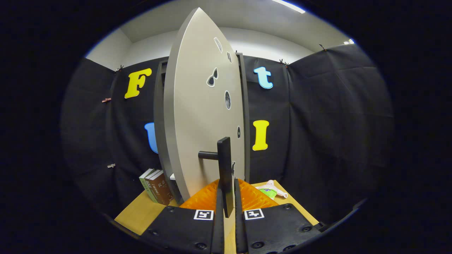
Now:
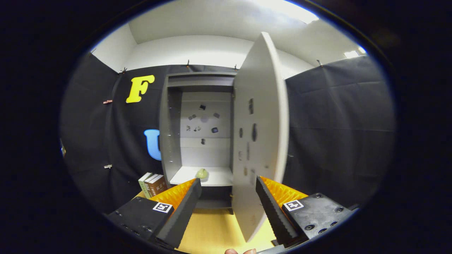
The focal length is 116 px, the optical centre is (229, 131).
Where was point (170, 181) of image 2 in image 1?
[170, 176]
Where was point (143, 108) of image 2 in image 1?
[142, 102]
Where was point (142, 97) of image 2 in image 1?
[141, 91]
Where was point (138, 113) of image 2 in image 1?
[137, 108]
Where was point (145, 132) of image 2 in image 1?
[146, 126]
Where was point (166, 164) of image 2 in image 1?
[163, 158]
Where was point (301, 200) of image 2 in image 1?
on the gripper
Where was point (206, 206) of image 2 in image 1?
hidden
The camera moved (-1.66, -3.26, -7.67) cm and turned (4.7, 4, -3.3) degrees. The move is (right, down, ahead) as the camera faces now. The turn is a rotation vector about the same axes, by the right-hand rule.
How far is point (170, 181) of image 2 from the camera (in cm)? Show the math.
Same point in image 1: (170, 176)
Lens distortion: too large to triangulate
Estimated depth ~ 48.6 cm
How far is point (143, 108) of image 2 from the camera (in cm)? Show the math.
Same point in image 1: (142, 102)
Lens distortion: too large to triangulate
Estimated depth ~ 72.9 cm
